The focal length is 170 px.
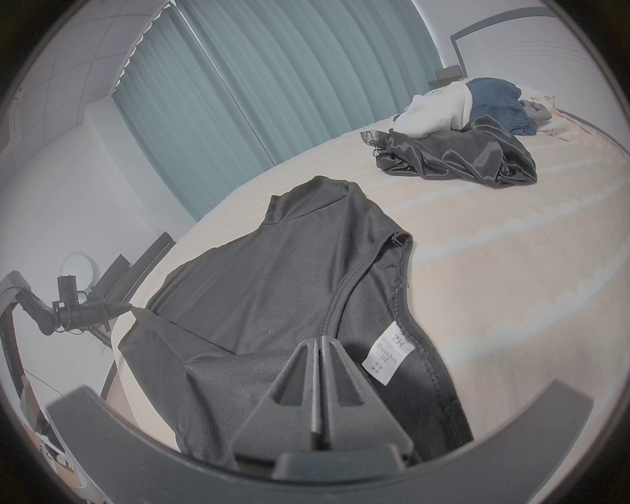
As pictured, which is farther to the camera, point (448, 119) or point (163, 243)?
point (163, 243)

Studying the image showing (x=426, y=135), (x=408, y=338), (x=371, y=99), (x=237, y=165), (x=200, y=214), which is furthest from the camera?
(x=200, y=214)

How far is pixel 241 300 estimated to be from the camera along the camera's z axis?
18.0cm

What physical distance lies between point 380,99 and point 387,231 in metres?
1.53

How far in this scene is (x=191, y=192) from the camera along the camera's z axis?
1937mm

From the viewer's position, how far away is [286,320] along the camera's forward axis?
0.433 feet

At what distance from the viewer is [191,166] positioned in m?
1.66

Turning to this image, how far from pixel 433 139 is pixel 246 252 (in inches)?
13.00

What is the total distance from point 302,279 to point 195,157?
228.1cm

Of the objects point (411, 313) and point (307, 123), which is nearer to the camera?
point (411, 313)

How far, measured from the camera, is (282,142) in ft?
4.55

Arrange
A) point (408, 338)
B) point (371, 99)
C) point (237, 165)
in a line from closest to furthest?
point (408, 338) < point (371, 99) < point (237, 165)

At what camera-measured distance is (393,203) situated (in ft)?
0.62

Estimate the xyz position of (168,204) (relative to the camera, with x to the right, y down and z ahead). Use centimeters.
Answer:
(-202.4, -64.7, 185.1)

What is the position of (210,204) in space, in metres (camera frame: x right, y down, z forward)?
(-1.411, -0.639, 2.040)

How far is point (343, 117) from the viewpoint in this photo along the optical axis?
1.16 m

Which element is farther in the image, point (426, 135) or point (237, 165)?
point (237, 165)

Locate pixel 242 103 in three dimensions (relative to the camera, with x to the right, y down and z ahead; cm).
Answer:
(-65.2, -134.1, 116.1)

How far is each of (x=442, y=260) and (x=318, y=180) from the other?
275mm

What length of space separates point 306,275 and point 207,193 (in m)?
2.36

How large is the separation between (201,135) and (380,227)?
217.1cm

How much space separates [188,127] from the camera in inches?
52.49

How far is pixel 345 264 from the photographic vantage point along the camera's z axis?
5.86 inches
